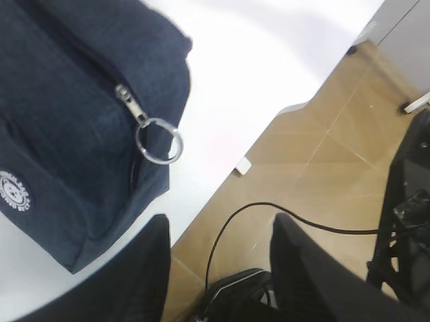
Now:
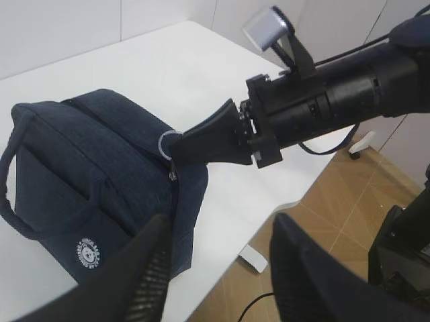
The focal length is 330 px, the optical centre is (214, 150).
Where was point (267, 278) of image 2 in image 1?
[249, 178]
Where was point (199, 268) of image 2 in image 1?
[183, 189]
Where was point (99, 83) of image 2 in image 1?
out of view
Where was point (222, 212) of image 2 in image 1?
[212, 116]
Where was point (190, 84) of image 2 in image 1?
out of view
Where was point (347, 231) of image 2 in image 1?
[334, 132]
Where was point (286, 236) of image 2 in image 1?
on the gripper
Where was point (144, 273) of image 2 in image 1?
on the gripper
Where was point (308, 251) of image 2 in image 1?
on the gripper
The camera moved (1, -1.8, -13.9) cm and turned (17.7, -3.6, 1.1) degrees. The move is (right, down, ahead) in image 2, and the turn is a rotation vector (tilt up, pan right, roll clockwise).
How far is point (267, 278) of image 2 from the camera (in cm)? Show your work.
Same point in image 1: (249, 178)
Lens distortion: small
Corrected for the turn = (249, 178) rotated by (-17.7, 3.6, -1.1) degrees = (276, 287)
Shift in x = 276 - 267 = 9 px, too small to triangulate
Depth by eye ≈ 121.4 cm
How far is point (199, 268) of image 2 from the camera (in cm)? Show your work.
Same point in image 1: (183, 189)
Lens distortion: small
Corrected for the turn = (183, 189) rotated by (-17.7, 3.6, -1.1) degrees = (204, 300)
Shift in y = 300 - 268 = 32 px
Pixels from centre = 300 - 150 = 150 px
Depth = (focal length · move down - pixels from centre · move ahead) / shift = (330 · (-1.8) - 150 · (-13.9)) / 32 = (-594 - (-2085)) / 32 = 1491 / 32 = 46.6 cm
